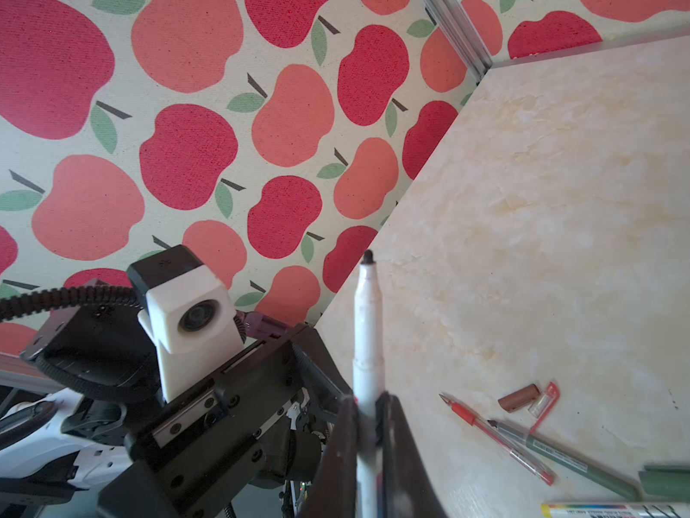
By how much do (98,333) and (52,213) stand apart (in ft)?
1.536

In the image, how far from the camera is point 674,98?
0.292 m

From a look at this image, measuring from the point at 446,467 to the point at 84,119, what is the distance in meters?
0.705

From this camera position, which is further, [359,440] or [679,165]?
[679,165]

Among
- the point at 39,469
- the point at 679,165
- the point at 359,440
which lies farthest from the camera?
the point at 39,469

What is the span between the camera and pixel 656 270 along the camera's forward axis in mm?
251

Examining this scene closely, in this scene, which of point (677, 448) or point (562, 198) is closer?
point (677, 448)

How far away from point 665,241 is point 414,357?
31.3 centimetres

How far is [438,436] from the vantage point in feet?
1.175

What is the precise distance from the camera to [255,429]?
0.690ft

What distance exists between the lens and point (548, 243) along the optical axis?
34.3 centimetres

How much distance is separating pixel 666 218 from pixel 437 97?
51.7 centimetres

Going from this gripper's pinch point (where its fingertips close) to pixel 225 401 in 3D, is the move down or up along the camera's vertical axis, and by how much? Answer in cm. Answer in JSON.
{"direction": "down", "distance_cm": 3.8}

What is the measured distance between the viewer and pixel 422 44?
0.600 metres

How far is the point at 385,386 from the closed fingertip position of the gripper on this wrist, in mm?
391

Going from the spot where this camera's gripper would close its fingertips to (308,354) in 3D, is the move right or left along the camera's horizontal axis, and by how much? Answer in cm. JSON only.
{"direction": "left", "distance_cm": 3.1}

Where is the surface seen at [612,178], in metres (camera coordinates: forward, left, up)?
(0.312, -0.316, 0.089)

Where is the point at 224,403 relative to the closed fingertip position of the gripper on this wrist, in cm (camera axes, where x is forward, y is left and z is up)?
(9.9, 8.3, -3.9)

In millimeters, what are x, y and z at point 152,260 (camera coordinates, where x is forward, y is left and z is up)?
(157, 97, 0)

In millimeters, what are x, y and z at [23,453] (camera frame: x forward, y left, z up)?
(287, 279, -158)

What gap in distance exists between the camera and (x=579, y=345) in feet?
0.912

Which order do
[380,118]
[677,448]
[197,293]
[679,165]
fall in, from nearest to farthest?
[197,293] → [677,448] → [679,165] → [380,118]

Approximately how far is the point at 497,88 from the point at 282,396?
63.2 cm

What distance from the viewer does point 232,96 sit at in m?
0.536

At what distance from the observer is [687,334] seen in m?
0.220

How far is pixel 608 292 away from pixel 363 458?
32.0cm

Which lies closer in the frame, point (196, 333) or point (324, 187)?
point (196, 333)
